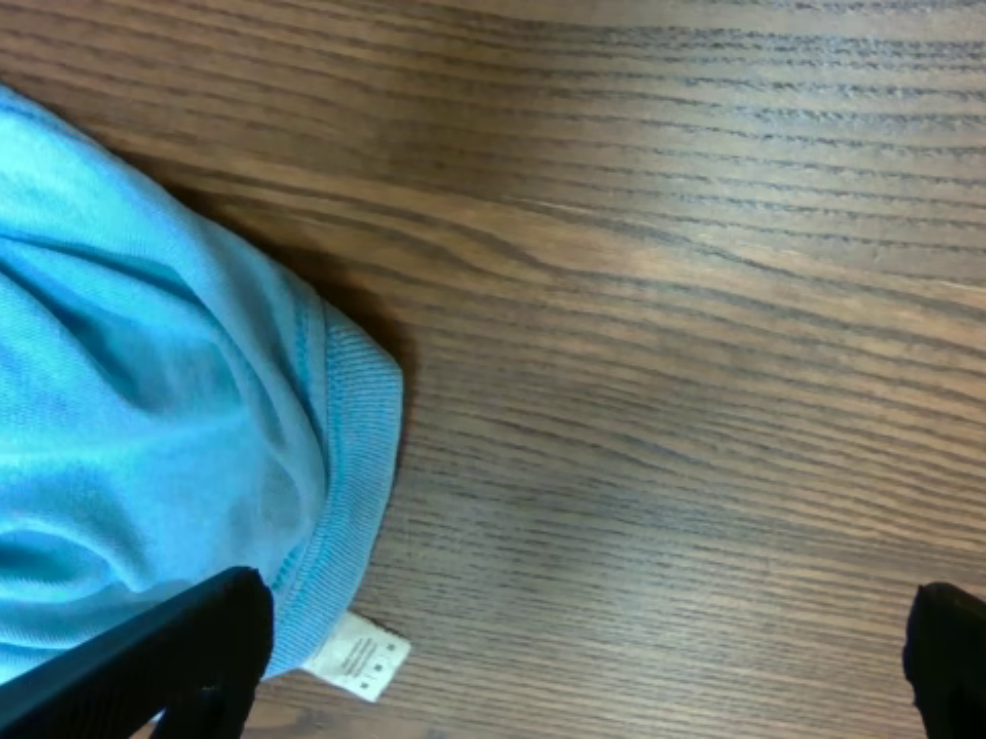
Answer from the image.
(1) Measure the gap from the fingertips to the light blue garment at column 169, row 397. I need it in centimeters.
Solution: 12.8 cm
